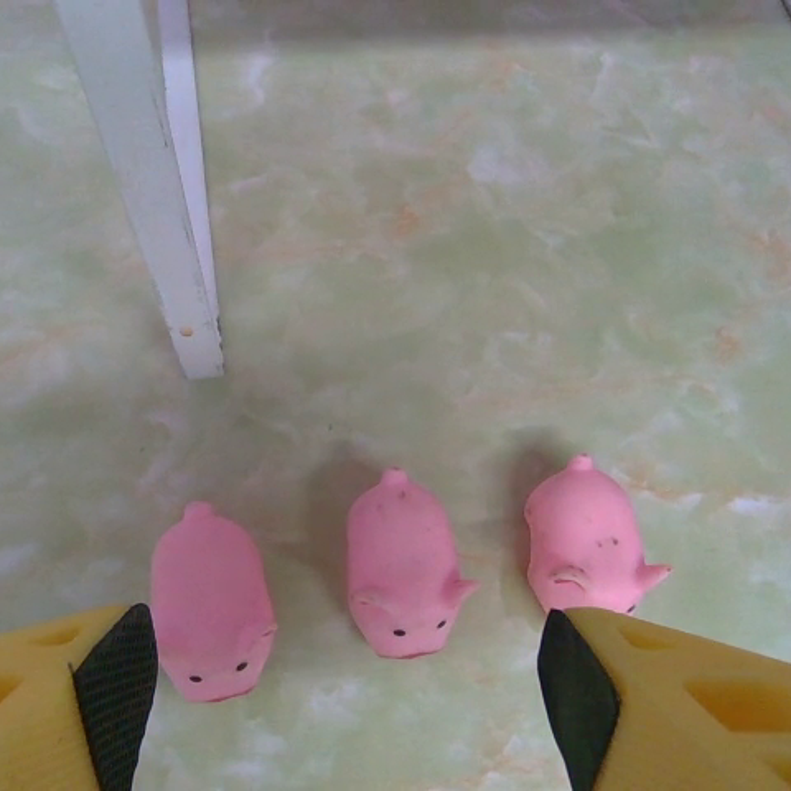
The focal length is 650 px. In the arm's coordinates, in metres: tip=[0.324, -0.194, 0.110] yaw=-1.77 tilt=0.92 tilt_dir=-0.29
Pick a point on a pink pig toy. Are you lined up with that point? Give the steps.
Pink pig toy: at (213, 610)
Spot straight below the gripper: (313, 633)
Offset right in the image ≈ -0.026 m
Offset up in the image ≈ 0.004 m
Image right, in the arm's axes = (cos(yaw), sin(yaw)) = (cos(-1.77), sin(-1.77)) = (-0.198, -0.980)
Image up, in the arm's axes = (-sin(yaw), cos(yaw)) = (0.980, -0.198)
Move = offset right × image right + offset up × image up = -0.026 × (-0.198, -0.980) + 0.004 × (0.980, -0.198) = (0.009, 0.025) m
Goal = tip + move = (0.324, -0.194) + (0.009, 0.025) = (0.333, -0.169) m
Distance to move = √(0.009² + 0.025²) = 0.027 m
Lined up (within 0.02 m)? 0.027 ≥ 0.02, so no
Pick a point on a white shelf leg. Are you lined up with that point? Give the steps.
White shelf leg: at (114, 33)
Spot straight below the gripper: (313, 633)
Offset right in the image ≈ -0.038 m
Offset up in the image ≈ 0.074 m
Image right, in the arm's axes = (cos(yaw), sin(yaw)) = (cos(-1.77), sin(-1.77)) = (-0.198, -0.980)
Image up, in the arm's axes = (-sin(yaw), cos(yaw)) = (0.980, -0.198)
Move = offset right × image right + offset up × image up = -0.038 × (-0.198, -0.980) + 0.074 × (0.980, -0.198) = (0.080, 0.023) m
Goal = tip + move = (0.324, -0.194) + (0.080, 0.023) = (0.404, -0.171) m
Distance to move = √(0.080² + 0.023²) = 0.083 m
Lined up (within 0.02 m)? 0.083 ≥ 0.02, so no
